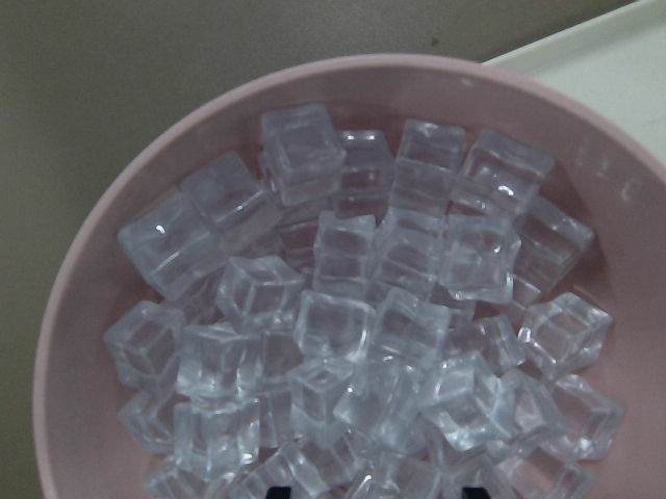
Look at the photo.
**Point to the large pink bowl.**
(68, 344)

